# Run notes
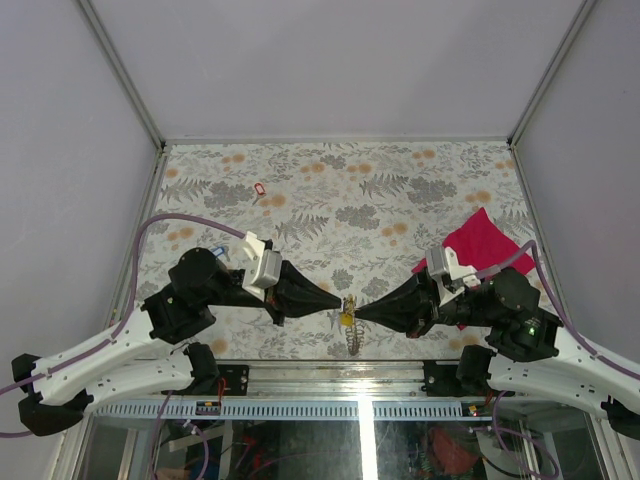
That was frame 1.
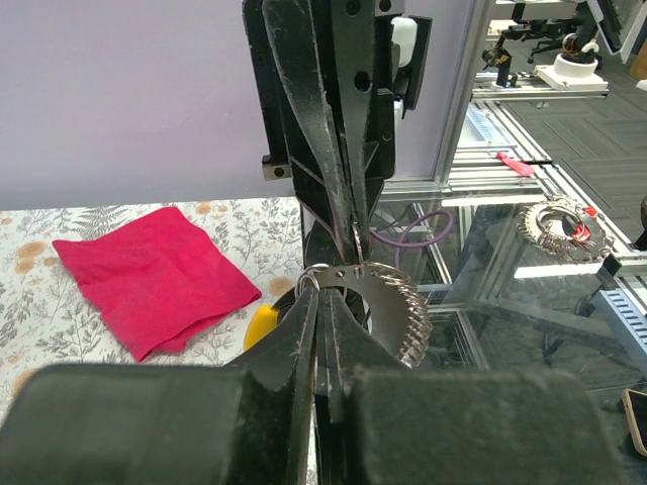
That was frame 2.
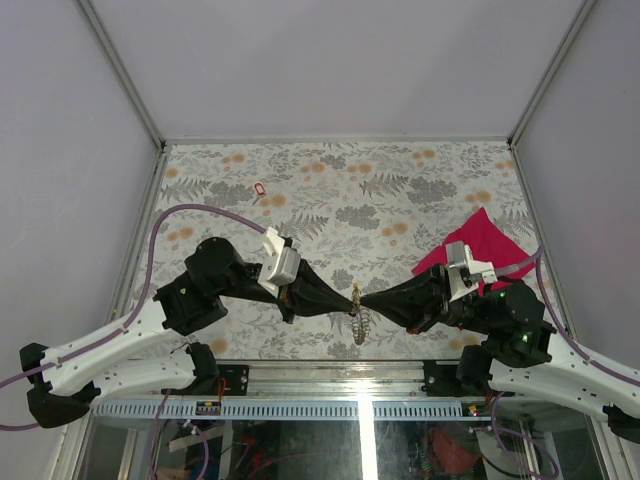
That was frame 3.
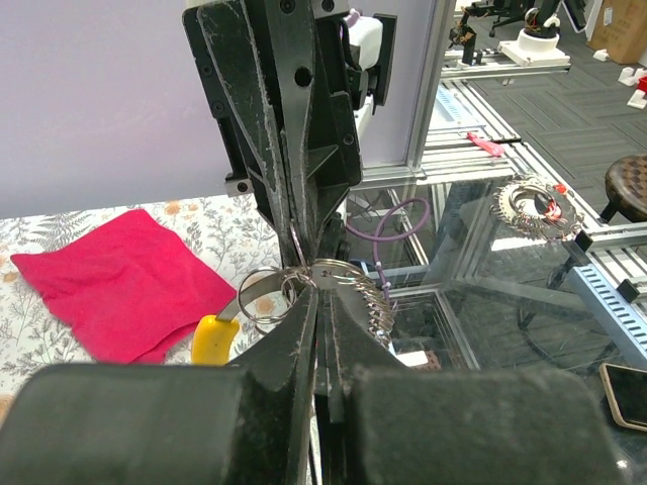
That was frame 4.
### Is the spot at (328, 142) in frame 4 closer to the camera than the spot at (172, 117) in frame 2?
Yep

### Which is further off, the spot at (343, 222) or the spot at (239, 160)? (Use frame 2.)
The spot at (239, 160)

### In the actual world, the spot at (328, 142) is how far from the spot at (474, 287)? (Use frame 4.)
About 19.2 inches

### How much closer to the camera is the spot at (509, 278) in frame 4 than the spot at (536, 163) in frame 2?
11.2 inches

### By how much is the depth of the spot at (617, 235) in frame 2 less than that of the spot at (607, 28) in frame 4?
109.1 inches

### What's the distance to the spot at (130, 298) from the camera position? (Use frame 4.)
About 22.0 inches

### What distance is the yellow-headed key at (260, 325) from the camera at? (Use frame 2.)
About 6.9 inches

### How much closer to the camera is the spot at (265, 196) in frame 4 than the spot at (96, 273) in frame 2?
15.9 inches

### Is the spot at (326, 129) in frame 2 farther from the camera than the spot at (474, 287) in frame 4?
Nope

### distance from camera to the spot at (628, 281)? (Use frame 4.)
About 23.5 inches

